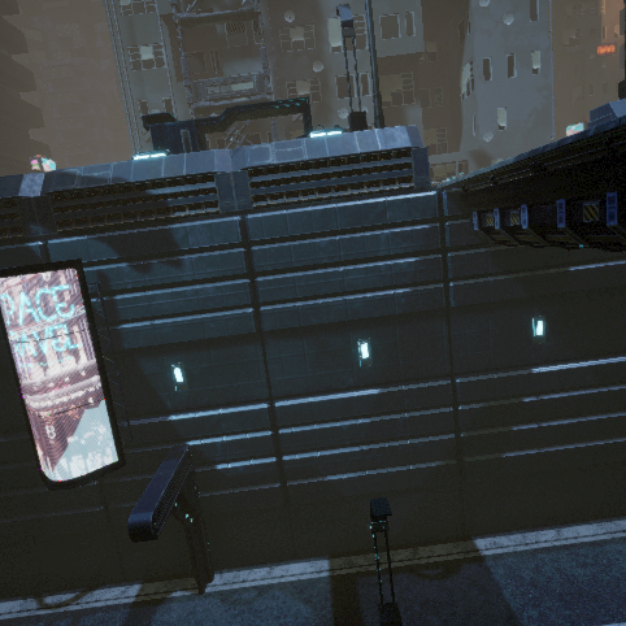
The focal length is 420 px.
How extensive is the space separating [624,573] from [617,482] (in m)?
3.01

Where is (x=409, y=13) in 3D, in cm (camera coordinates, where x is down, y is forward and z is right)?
(-1785, 2443, 576)

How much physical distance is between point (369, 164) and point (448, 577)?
13.1 m

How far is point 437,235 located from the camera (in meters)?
12.6

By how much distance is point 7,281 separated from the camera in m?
12.5

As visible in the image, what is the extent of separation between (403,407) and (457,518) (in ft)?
15.6

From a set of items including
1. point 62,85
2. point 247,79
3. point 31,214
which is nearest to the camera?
point 31,214

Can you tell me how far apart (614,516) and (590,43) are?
55.1m

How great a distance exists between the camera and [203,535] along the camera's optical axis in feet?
45.8

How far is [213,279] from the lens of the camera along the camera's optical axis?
508 inches

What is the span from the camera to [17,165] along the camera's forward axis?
111 feet

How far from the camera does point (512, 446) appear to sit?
551 inches

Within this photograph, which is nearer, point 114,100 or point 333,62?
point 333,62

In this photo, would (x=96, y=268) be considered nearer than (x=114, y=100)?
Yes

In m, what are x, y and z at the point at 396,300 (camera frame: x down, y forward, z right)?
(-0.39, 12.97, 2.61)

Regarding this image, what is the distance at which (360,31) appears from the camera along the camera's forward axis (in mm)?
24570

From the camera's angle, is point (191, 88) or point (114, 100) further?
point (114, 100)

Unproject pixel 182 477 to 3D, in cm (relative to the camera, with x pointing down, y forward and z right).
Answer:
(495, 1263, -394)

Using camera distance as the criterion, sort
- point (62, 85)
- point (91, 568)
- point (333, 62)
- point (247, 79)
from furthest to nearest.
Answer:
point (62, 85) > point (333, 62) > point (247, 79) > point (91, 568)

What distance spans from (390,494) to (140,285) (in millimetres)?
10760

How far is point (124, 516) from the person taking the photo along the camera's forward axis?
46.1 feet

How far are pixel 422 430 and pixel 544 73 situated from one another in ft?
79.3

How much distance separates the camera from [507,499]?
574 inches
